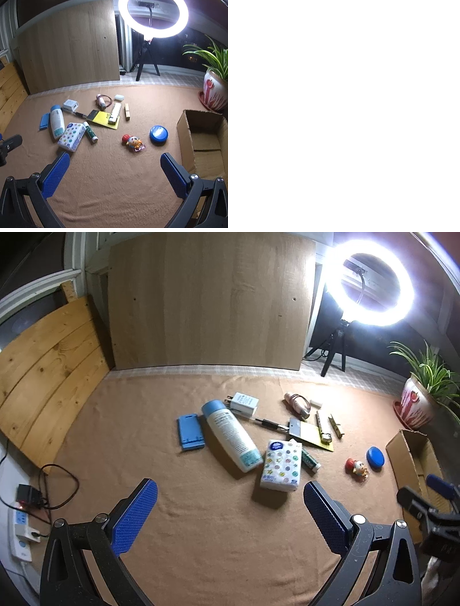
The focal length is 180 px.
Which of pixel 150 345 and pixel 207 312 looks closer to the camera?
pixel 207 312

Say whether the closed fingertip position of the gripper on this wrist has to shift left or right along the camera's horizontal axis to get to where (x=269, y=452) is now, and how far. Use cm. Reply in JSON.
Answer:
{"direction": "right", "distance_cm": 6.2}

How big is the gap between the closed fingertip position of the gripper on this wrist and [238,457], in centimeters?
14.2

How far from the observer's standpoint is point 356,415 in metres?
0.385

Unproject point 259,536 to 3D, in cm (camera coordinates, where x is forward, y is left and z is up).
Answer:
(21.1, -4.1, -15.1)

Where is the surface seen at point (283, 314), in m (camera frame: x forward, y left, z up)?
(0.391, -0.142, 0.301)

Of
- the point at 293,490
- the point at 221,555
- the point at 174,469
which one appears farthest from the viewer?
the point at 174,469

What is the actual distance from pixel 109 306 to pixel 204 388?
18.56 inches

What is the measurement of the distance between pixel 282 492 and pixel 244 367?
0.357 meters

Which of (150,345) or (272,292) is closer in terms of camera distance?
(272,292)

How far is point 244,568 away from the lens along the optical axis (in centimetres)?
18.0

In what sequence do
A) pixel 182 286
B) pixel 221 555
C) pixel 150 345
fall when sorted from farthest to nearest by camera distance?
pixel 150 345 > pixel 182 286 > pixel 221 555

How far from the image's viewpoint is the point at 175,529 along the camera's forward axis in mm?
211

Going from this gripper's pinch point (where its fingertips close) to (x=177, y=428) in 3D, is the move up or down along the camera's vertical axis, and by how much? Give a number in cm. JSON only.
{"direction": "up", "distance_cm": 3.3}

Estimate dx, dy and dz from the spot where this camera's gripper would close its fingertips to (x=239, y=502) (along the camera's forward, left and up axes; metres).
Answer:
(0.114, -0.014, -0.075)

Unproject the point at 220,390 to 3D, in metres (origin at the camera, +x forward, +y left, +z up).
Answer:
(0.405, 0.023, 0.086)

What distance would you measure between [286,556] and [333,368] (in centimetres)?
61.1

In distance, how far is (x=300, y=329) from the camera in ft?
1.329

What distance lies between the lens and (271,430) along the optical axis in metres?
0.335

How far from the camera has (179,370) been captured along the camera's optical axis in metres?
0.455

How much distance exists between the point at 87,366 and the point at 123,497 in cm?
43.8

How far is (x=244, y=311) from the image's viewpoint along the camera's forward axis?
405 millimetres

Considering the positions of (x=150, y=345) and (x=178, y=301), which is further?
(x=150, y=345)

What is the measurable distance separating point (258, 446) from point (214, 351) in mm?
330

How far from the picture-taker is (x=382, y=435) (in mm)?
345

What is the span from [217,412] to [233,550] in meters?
0.229

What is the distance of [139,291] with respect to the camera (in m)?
0.369
